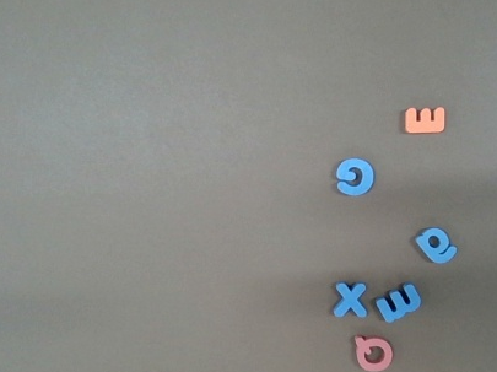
Determine whether the small blue letter at (x=354, y=172) is narrower than 0.7 in. -> no
